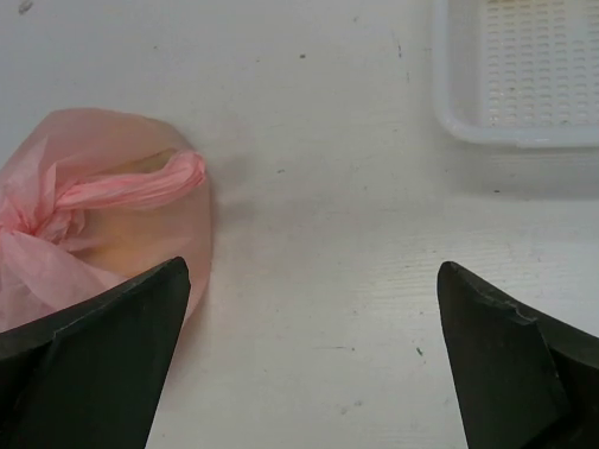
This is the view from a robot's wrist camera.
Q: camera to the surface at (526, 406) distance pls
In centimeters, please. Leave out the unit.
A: 8.4
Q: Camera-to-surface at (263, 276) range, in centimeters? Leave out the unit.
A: 48.5
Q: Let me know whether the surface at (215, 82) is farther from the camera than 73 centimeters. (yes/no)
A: no
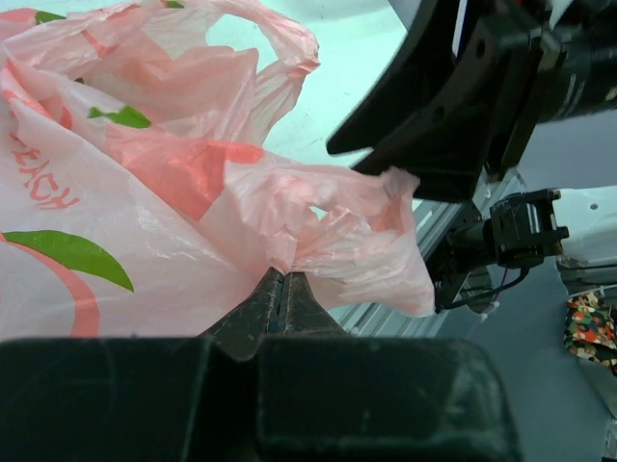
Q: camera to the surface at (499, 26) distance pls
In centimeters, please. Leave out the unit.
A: 15.1
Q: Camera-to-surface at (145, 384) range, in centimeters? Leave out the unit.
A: 3.2
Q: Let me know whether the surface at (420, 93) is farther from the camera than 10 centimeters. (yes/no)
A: yes
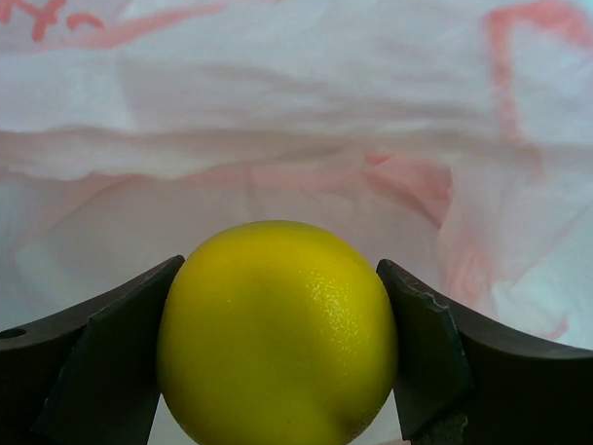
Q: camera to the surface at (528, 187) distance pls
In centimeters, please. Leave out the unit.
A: 25.2
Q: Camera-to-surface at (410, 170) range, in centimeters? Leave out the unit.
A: 25.8
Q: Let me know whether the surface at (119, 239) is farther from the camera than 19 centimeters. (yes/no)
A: yes
